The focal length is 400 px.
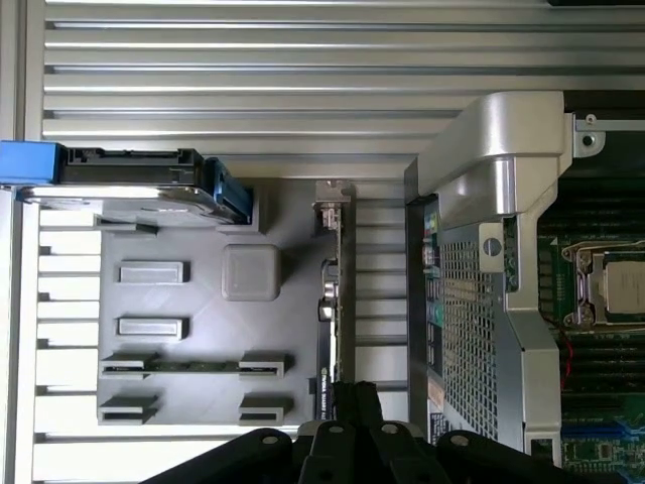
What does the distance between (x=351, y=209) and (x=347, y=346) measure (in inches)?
4.61

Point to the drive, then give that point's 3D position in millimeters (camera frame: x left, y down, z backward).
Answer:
(121,189), at (98, -28, -193)

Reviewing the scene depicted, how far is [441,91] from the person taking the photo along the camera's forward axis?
14.01 inches

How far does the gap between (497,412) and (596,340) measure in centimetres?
18.3

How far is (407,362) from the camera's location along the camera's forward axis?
343mm

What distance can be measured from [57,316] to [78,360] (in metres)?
0.043

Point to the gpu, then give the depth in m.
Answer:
(331, 303), 0.266 m

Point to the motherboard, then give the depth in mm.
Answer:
(595, 403), 323 mm

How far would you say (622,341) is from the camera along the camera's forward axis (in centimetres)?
32.6

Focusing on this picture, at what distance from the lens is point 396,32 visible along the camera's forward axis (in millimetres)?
359

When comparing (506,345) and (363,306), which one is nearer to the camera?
(506,345)

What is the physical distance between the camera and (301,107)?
0.355 meters

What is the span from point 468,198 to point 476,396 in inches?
4.59

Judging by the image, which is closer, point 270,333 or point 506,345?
point 506,345

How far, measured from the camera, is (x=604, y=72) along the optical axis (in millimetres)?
359

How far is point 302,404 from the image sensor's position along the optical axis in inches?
13.23

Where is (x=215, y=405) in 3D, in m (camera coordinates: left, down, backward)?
(0.090, 0.135, -0.334)

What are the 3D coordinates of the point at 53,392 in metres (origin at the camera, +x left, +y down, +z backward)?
(0.233, 0.127, -0.342)

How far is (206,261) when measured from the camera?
13.35 inches

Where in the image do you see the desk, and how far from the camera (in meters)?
(251, 80), 0.356 meters

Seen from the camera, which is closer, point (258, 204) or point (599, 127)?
point (599, 127)
